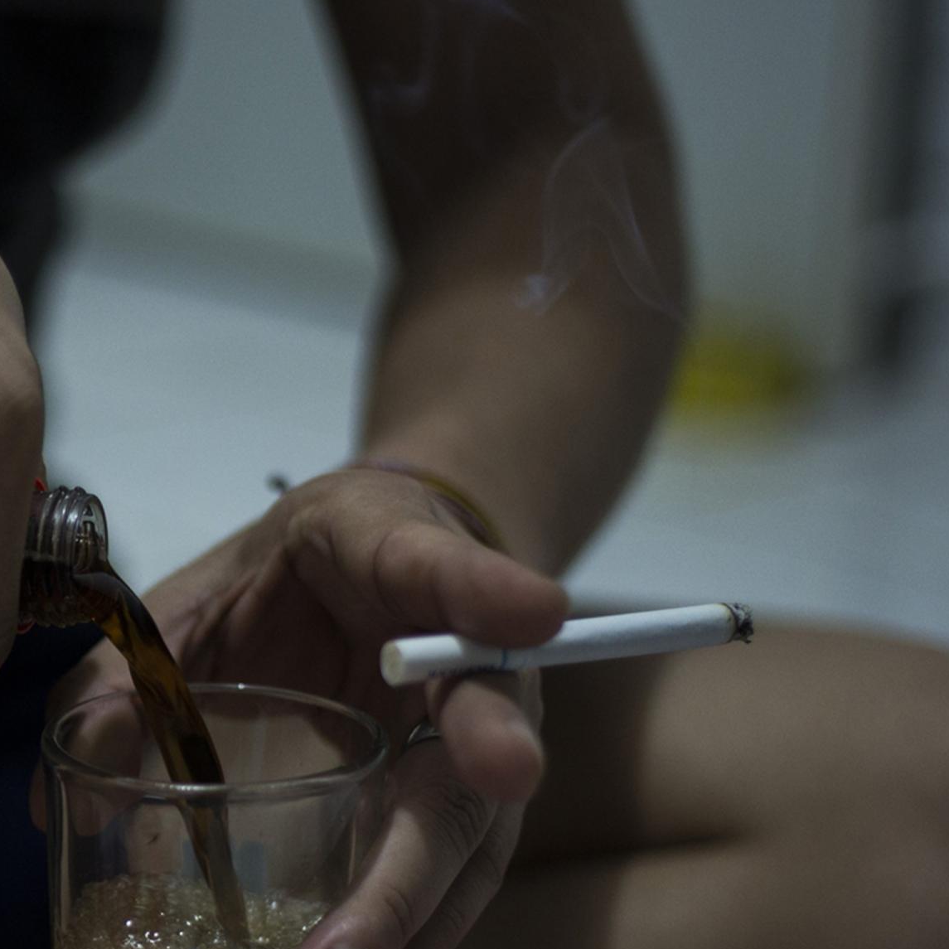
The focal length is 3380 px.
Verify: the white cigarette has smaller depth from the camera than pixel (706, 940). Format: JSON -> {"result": true}
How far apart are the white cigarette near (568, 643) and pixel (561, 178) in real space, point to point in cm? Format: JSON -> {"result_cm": 26.9}
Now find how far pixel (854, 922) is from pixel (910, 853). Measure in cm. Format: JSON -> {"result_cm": 2.2}
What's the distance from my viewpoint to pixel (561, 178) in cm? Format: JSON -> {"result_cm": 89.2}
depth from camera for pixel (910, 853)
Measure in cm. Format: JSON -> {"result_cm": 82.0}
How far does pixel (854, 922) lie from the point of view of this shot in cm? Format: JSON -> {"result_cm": 81.7}
